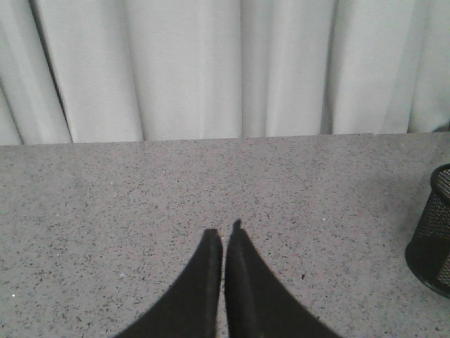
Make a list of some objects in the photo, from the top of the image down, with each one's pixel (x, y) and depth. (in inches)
white curtain: [71, 70], 18.7 in
black mesh pen holder: [427, 254], 12.9 in

